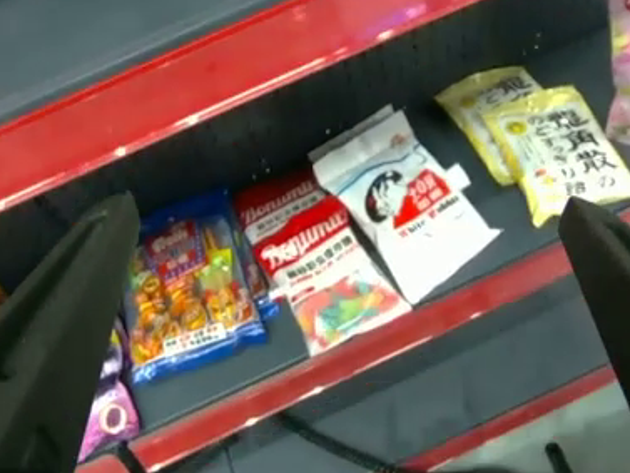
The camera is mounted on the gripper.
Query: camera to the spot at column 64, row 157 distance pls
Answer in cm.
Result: 29.8
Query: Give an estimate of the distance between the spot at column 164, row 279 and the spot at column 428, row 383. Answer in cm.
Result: 53.4
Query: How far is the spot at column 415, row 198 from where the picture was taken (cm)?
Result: 67.0
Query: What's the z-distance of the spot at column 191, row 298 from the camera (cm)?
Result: 66.9
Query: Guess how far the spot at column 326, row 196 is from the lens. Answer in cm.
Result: 71.6
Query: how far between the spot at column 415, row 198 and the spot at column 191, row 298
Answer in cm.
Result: 29.8
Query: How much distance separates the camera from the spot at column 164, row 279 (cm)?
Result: 68.8
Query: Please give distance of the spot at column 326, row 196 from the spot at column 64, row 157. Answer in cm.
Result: 44.4
